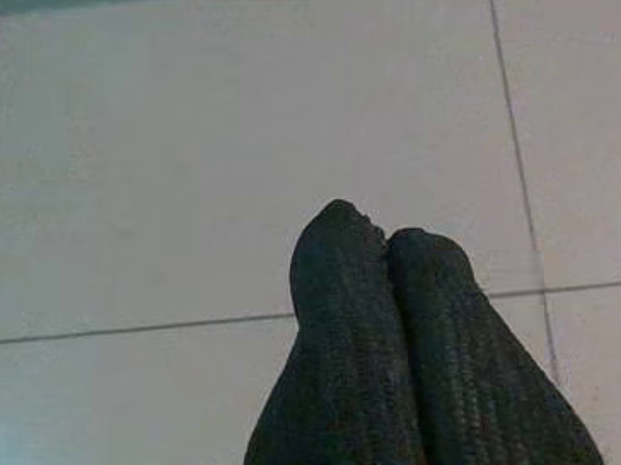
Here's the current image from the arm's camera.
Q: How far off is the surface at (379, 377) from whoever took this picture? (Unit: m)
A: It's 0.065 metres away.
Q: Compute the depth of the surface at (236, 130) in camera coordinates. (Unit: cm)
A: 72.1 centimetres.
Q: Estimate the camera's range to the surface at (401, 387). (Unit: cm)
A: That's 6.5 centimetres.
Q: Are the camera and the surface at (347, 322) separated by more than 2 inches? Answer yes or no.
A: Yes.
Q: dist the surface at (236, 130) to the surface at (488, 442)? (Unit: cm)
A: I'd say 67.9 centimetres.
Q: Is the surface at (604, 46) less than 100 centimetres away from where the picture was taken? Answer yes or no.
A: Yes.
